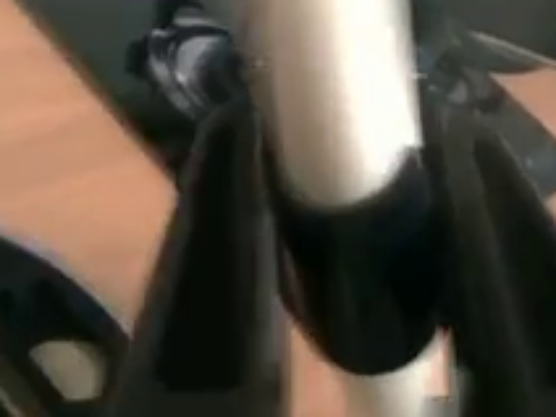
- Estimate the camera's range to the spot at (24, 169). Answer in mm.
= 554
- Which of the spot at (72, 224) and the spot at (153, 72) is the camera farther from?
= spot at (153, 72)
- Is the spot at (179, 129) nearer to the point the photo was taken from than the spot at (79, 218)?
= no
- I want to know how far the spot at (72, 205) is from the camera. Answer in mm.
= 558
